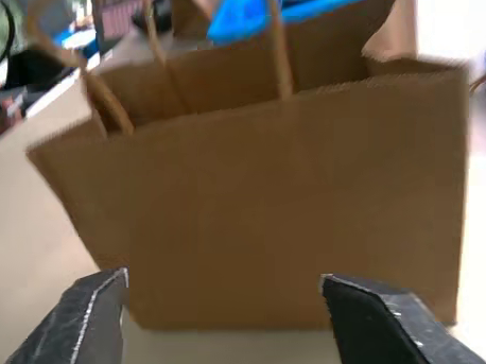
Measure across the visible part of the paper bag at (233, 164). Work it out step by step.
Real size ~ 20.3 cm
Edge pixels: (42, 174), (466, 153)
Apparent size = sqrt((466 - 42)**2 + (174 - 153)**2) = 425 px
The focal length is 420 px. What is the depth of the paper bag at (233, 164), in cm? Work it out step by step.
Depth = focal length * real size / apparent size = 420 * 20.3 / 425 = 20.1 cm
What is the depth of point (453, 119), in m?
0.16
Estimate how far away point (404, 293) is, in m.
0.08
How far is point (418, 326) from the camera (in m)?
0.07
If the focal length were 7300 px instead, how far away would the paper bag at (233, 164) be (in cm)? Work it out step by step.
Depth = focal length * real size / apparent size = 7300 * 20.3 / 425 = 348.7 cm
